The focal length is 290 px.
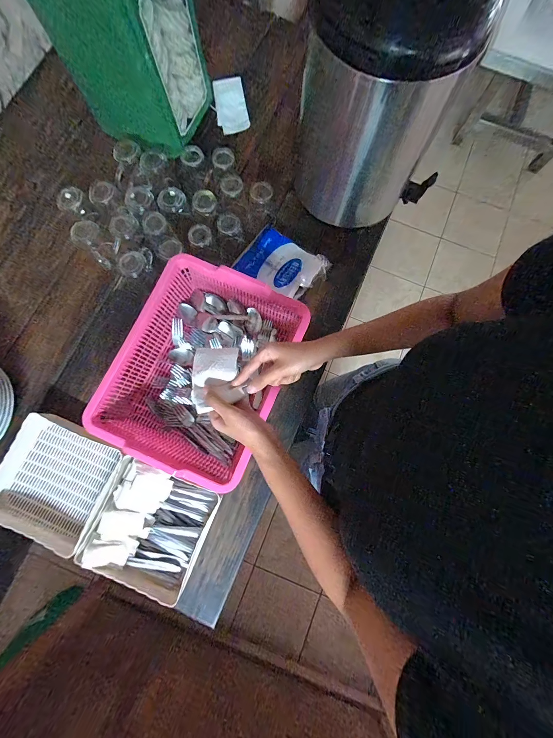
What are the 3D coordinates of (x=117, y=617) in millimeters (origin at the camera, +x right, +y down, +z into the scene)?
(-529, 823, 979)

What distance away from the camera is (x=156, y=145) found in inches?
28.96

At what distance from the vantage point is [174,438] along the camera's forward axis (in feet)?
2.07

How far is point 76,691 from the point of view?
0.74m

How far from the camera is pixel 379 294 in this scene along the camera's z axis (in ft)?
4.91

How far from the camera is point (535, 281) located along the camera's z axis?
0.27 m

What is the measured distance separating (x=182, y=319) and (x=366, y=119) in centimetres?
48.0

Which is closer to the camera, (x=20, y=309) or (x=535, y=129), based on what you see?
(x=20, y=309)

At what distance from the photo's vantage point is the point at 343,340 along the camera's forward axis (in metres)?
0.43

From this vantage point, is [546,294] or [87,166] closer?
[546,294]

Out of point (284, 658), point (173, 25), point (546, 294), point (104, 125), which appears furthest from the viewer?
point (284, 658)

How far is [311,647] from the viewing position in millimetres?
1094

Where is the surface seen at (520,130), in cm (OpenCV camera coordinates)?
(119.1, -116.3, 144.1)

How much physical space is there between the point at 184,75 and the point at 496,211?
1.64m

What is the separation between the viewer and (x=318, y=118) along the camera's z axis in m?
0.48

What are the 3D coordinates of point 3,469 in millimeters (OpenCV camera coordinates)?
(-566, 208, 612)

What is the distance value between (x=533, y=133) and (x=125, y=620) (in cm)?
271.6

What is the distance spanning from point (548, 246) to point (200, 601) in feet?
2.49

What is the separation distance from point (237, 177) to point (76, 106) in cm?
47.0

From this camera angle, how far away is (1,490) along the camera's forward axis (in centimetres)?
60.7

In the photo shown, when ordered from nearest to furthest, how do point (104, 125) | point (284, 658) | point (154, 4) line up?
point (154, 4), point (104, 125), point (284, 658)

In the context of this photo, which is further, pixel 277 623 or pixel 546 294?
pixel 277 623

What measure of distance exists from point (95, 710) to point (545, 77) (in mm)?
2636
